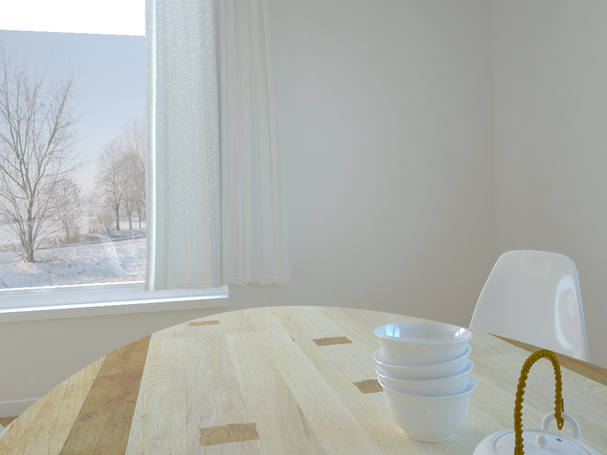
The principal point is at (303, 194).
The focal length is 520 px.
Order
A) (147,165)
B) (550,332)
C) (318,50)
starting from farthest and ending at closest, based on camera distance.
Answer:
1. (318,50)
2. (147,165)
3. (550,332)

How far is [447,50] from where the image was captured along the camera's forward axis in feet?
10.7

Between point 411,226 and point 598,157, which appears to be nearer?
point 598,157

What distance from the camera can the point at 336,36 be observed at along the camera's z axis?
3.11m

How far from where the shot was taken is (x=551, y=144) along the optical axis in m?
2.82

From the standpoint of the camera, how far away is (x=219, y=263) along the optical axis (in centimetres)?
282

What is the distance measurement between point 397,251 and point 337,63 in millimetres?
1184

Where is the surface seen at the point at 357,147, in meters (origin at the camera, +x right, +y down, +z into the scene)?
(0.32, -0.28, 3.14)

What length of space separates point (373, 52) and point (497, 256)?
1500mm

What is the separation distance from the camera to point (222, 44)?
2.88 m

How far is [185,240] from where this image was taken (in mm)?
2791

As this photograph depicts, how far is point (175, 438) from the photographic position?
82cm

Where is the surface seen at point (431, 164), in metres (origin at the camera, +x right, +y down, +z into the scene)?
(0.79, -0.18, 3.24)

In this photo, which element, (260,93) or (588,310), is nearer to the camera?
(588,310)

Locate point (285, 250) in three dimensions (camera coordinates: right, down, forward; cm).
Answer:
(-10, 32, 295)

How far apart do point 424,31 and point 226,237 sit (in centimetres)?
174

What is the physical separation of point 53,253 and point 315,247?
1.45 metres

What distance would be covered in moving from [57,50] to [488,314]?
8.30ft

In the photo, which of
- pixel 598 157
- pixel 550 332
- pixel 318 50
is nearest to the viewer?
pixel 550 332

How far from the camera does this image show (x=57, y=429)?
2.84 ft

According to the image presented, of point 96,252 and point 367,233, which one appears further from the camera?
point 367,233

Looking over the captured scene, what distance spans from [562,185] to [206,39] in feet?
6.72

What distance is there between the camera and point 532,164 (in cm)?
298
